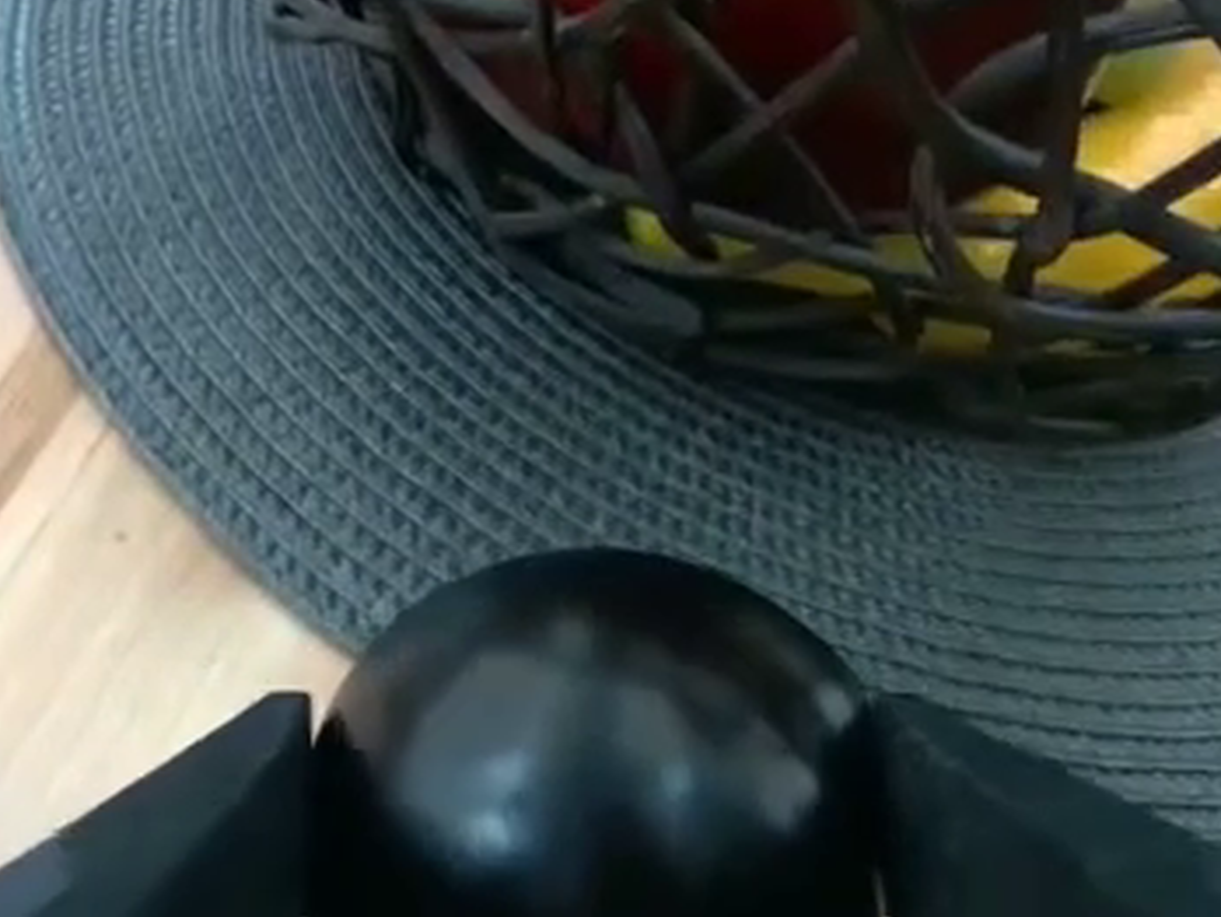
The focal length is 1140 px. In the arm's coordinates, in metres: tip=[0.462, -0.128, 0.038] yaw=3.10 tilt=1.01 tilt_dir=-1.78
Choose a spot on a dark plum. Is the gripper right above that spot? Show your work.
Dark plum: at (582, 827)
Spot straight below the gripper: (594, 750)
Gap right in the image ≈ -0.005 m
Gap up in the image ≈ -0.013 m
Image right, in the arm's axes = (cos(yaw), sin(yaw)) = (cos(3.10), sin(3.10)) = (-0.999, 0.042)
Image up, in the arm's axes = (-sin(yaw), cos(yaw)) = (-0.042, -0.999)
Move = gap right × image right + gap up × image up = -0.005 × (-0.999, 0.042) + (-0.013) × (-0.042, -0.999) = (0.006, 0.013) m
Target = tip + move = (0.462, -0.128) + (0.006, 0.013) = (0.468, -0.115) m
Length of the move = √(0.006² + 0.013²) = 0.014 m
Lined up (within 0.02 m)? 0.014 < 0.02, so yes
